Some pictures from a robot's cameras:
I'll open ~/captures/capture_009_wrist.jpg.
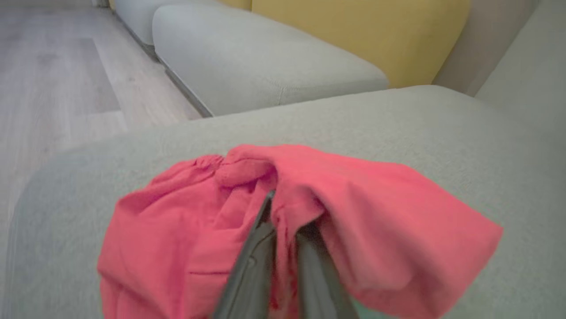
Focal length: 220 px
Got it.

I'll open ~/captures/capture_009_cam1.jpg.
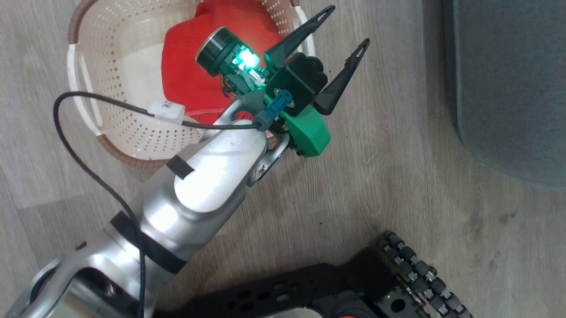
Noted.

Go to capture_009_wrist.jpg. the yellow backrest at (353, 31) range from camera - 93.6 cm
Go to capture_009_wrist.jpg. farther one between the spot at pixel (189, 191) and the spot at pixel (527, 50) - the spot at pixel (527, 50)
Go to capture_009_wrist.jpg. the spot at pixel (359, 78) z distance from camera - 72.9 cm
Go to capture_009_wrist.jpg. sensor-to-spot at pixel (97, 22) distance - 205.6 cm
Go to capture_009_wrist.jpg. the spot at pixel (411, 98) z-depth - 55.4 cm
